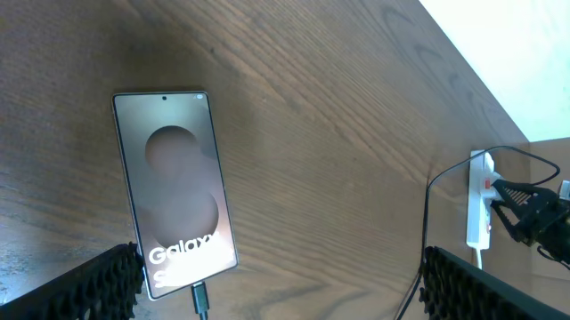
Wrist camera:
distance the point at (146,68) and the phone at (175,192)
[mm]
106 mm
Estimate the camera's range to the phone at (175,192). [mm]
236 mm
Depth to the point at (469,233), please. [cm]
57.9 cm
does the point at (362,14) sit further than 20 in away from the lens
no
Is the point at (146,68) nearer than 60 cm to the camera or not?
yes
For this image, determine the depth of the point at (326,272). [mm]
343 mm
